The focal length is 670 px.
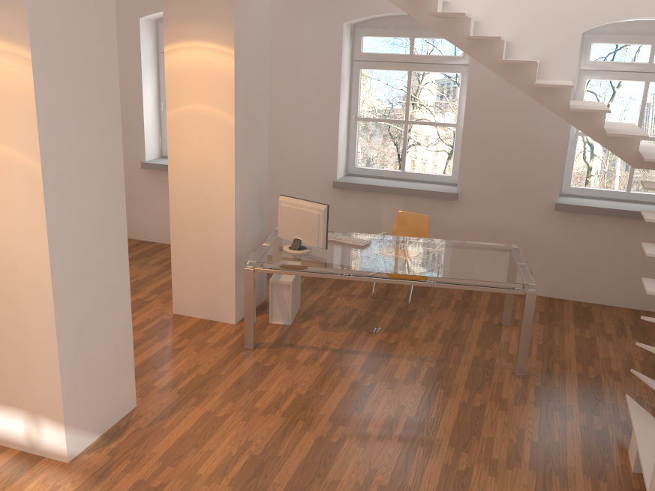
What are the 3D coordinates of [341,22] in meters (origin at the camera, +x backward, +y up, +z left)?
(-6.82, 2.27, -0.14)

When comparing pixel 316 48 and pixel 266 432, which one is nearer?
pixel 266 432

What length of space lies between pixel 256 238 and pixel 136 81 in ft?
9.58

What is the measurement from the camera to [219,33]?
17.2 ft

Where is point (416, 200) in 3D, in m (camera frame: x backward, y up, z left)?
(-7.06, 0.48, -0.94)

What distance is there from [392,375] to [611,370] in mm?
1772

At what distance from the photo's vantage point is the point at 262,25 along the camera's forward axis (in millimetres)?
5683

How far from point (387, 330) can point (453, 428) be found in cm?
159

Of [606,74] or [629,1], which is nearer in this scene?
[629,1]

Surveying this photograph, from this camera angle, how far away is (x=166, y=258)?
761 cm

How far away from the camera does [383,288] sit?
6.93m

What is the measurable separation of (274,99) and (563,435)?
4573 millimetres

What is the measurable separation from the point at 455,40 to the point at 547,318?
270 centimetres

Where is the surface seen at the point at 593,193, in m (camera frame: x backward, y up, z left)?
(-6.80, 0.52, -2.70)

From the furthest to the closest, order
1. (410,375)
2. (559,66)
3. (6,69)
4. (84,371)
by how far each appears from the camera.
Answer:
1. (559,66)
2. (410,375)
3. (84,371)
4. (6,69)

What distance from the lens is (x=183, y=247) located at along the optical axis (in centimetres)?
586

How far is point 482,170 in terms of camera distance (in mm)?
6765

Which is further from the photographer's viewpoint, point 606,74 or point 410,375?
point 606,74

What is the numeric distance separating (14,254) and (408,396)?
2777 mm

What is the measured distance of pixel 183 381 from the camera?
4857 mm

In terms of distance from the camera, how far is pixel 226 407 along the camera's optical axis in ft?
14.9

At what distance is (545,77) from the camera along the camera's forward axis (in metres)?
6.36

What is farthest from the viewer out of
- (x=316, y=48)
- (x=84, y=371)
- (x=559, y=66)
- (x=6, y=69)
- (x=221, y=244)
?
(x=316, y=48)
